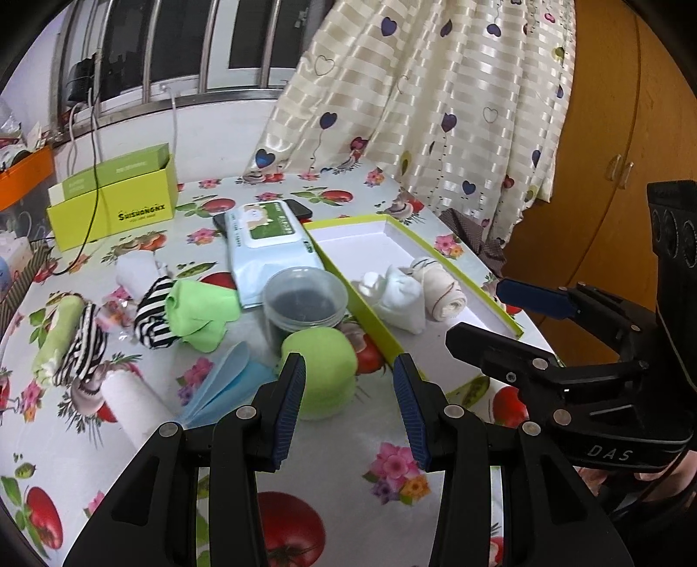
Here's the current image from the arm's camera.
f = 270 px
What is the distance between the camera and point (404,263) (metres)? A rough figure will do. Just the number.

0.38

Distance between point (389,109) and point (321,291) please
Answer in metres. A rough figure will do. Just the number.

0.55

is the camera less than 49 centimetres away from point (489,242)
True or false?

False

